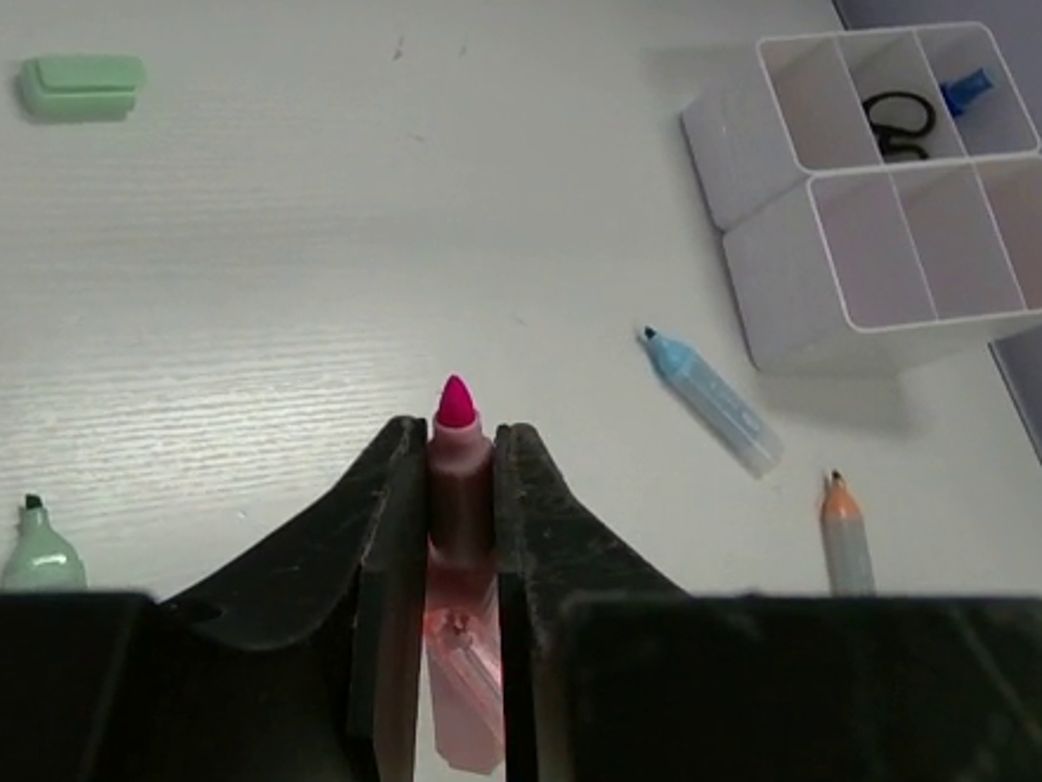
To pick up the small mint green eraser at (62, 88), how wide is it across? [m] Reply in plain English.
The small mint green eraser at (62, 88) measures 0.025 m across.
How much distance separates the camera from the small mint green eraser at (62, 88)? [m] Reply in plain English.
The small mint green eraser at (62, 88) sits 0.356 m from the camera.
